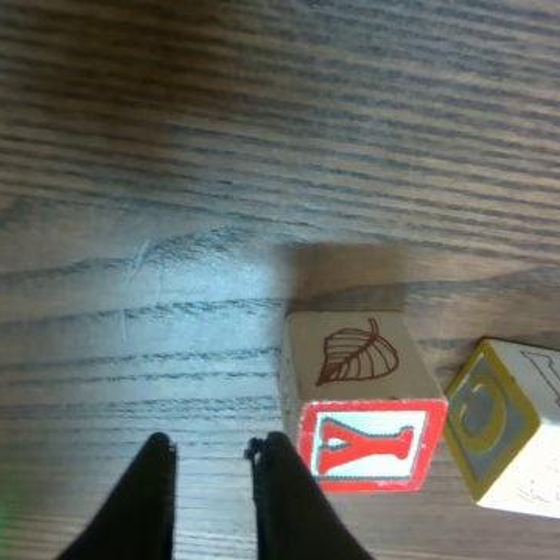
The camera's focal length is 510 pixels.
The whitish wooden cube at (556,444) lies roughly 76 mm from the fingertips.
